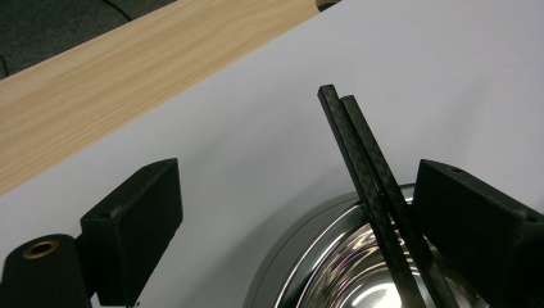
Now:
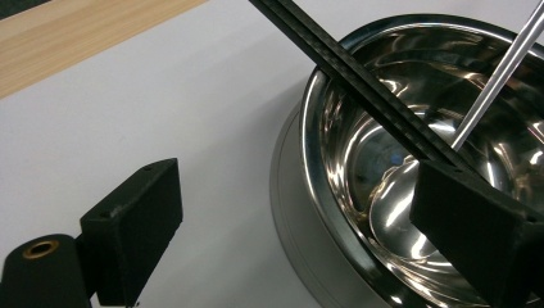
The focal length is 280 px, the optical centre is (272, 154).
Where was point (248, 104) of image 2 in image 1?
[214, 243]
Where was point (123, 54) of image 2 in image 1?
[71, 172]
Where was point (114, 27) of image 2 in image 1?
[70, 117]
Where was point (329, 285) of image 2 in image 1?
out of view
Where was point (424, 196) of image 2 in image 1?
on the gripper
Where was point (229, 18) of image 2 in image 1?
[198, 120]
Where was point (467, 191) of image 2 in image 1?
on the gripper
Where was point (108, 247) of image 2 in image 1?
on the gripper
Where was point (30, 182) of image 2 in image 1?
out of view
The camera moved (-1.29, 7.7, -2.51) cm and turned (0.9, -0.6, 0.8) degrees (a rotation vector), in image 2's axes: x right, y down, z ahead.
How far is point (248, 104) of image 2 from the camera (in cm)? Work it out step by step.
In image 1: (214, 243)
Lens distortion: small
Corrected for the turn = (214, 243) rotated by (-0.9, 0.6, -0.8) degrees = (218, 248)
Shift in y = 248 - 104 = 144 px
Pixels from centre = 248 - 154 = 94 px
Depth = (focal length * move down - pixels from centre * move ahead) / shift = (280 * 7.7 - 94 * (-2.51)) / 144 = (2156 - (-235.94)) / 144 = 2391.94 / 144 = 16.6 cm
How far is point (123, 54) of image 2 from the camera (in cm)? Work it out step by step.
In image 1: (71, 172)
Lens distortion: small
Corrected for the turn = (71, 172) rotated by (-0.9, 0.6, -0.8) degrees = (75, 179)
Shift in y = 179 - 54 = 125 px
Pixels from centre = 179 - 154 = 25 px
Depth = (focal length * move down - pixels from centre * move ahead) / shift = (280 * 7.7 - 25 * (-2.51)) / 125 = (2156 - (-62.75)) / 125 = 2218.75 / 125 = 17.8 cm
